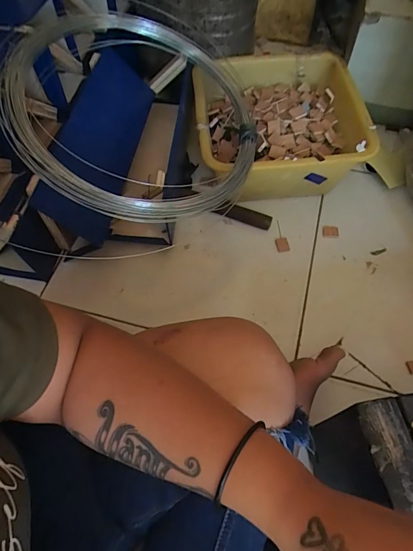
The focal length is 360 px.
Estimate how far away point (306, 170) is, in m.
0.579
